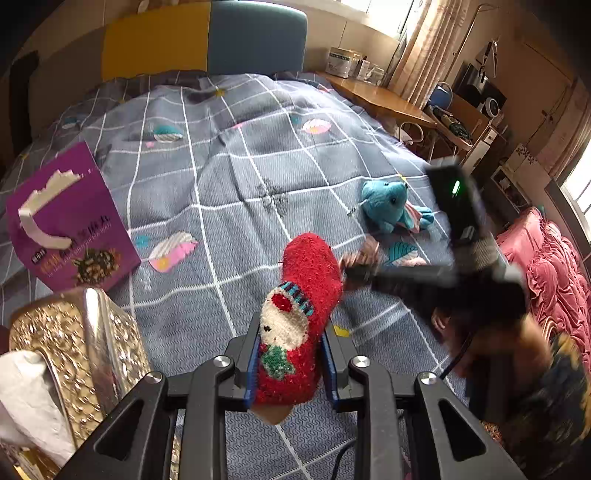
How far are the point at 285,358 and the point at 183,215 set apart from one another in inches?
9.35

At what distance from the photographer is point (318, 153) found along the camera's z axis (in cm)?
38.8

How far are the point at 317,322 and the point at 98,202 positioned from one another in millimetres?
185

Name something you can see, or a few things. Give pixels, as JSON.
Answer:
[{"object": "shiny gold tissue box", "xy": [81, 355]}, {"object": "purple cardboard box", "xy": [67, 222]}]

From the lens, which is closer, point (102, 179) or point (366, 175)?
point (102, 179)

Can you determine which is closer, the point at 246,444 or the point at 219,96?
the point at 246,444

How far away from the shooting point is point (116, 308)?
0.13 metres

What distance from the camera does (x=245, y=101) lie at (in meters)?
0.43

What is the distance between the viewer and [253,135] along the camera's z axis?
385 mm

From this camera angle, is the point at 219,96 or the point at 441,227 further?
the point at 219,96

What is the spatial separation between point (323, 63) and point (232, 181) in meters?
1.13

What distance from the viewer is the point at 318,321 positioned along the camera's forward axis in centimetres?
10.5

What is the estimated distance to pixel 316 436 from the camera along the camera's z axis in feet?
0.54

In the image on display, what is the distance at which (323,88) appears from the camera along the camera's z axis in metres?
0.72

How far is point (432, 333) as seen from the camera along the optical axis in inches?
9.79

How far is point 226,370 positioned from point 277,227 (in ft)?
0.77

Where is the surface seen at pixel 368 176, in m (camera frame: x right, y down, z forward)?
(0.150, -0.154, 0.394)

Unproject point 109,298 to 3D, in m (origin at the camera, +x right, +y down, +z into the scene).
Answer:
(-0.131, 0.030, 0.124)
